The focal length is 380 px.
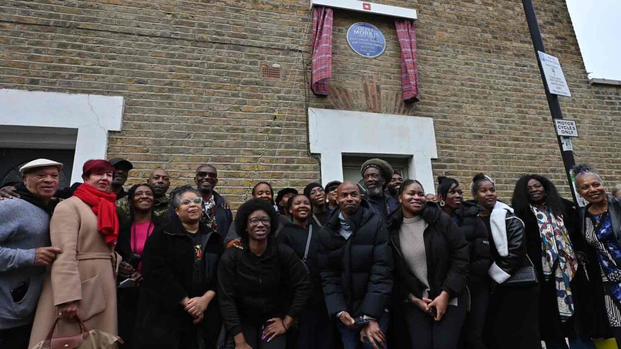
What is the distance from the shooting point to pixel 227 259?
9.14 feet

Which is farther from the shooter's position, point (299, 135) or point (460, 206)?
point (299, 135)

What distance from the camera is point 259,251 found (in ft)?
9.41

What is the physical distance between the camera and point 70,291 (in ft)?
7.64

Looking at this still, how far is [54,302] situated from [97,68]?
11.6 ft

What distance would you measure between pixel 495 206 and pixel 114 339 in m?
3.10

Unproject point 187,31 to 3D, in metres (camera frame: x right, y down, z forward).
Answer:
(-1.70, -1.99, 5.30)

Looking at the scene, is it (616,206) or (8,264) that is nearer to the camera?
(8,264)

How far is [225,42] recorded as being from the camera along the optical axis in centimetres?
541

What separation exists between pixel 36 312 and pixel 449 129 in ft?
18.2

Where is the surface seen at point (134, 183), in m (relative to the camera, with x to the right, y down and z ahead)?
(-2.15, 0.11, 4.66)

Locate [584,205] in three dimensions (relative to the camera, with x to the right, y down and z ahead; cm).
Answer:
(285, 32, 398)

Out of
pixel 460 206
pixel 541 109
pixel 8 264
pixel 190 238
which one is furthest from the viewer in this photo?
pixel 541 109

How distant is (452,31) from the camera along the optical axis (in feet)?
21.4

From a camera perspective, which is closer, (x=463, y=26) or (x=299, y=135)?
(x=299, y=135)

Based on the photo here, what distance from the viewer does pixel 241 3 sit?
561 centimetres

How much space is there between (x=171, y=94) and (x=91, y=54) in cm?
110

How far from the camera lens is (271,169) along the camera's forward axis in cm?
517

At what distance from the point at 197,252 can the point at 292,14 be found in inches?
169

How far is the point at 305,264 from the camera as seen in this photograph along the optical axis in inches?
122

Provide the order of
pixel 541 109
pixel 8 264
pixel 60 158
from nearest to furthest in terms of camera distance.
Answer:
pixel 8 264
pixel 60 158
pixel 541 109

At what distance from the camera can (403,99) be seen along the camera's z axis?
19.4 feet

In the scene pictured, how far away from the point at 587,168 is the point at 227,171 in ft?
12.9
